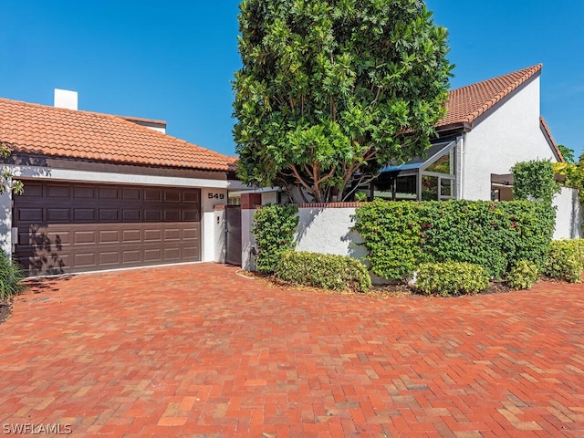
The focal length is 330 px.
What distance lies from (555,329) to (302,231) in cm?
652

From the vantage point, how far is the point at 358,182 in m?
12.0

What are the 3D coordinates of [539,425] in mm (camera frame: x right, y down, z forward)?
(2450, 2044, 3264)

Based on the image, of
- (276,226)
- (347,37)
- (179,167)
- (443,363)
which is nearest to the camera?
(443,363)

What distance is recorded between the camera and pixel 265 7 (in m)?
9.16

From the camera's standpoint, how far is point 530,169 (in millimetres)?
11352

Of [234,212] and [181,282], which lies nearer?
[181,282]

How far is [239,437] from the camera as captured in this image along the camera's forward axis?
3.10m

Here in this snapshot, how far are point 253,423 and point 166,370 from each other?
170 cm

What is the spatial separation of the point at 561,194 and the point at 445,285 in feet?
32.3

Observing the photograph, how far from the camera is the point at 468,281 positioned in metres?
8.51

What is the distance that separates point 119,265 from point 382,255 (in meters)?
9.53

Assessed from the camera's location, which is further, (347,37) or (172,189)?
(172,189)

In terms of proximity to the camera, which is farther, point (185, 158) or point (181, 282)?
point (185, 158)

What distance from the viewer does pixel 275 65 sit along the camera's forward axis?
373 inches

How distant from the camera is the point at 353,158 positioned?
9.11m

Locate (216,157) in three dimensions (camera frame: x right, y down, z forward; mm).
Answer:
(-3395, -2778, 14883)

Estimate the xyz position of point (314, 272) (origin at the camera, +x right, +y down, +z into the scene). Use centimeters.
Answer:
(63, 150, 925)

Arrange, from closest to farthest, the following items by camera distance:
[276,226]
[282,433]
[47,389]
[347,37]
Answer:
[282,433] < [47,389] < [347,37] < [276,226]

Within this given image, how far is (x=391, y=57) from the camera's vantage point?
9031mm

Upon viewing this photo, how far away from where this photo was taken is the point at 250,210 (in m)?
11.8

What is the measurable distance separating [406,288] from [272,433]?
679 centimetres

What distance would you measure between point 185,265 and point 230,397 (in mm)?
10027
